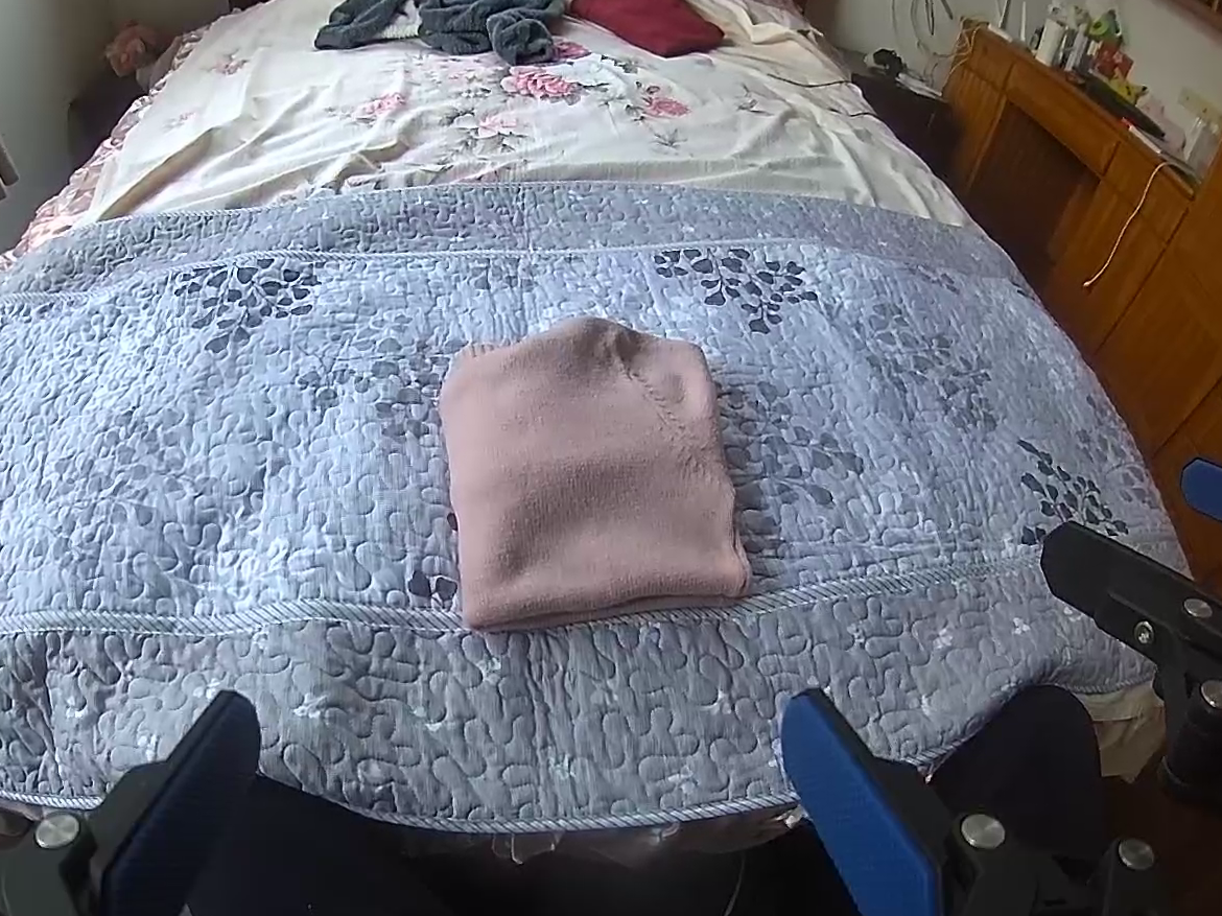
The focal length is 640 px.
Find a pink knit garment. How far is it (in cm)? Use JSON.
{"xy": [587, 475], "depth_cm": 48.4}
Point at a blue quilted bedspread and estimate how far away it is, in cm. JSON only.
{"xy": [151, 464], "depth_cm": 52.8}
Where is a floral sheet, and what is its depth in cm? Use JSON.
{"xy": [497, 118], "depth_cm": 95.4}
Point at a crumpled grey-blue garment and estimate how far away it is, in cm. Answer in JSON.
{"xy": [459, 0], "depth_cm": 108.8}
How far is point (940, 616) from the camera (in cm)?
47.0
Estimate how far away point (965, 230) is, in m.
0.83
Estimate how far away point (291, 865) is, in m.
0.33
